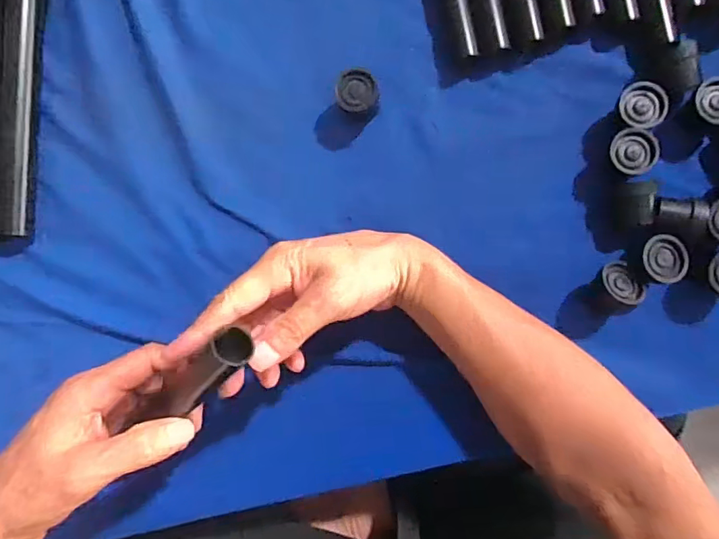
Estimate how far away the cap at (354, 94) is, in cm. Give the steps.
Endpoints: (357, 67), (357, 115)
Real size ≈ 3.9 cm
Size in pixels = 115 - 67 = 48 px
Focal length ≈ 480 px
Depth = focal length × real size / size in pixels = 480 × 3.9 / 48 = 39.0 cm
